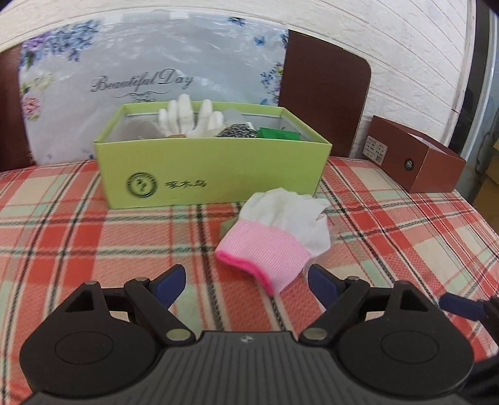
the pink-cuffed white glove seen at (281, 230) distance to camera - 22 cm
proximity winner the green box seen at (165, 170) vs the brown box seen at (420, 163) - The green box
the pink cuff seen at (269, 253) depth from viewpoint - 20 cm
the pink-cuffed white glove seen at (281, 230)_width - 9 cm
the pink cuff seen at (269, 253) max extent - 7 cm
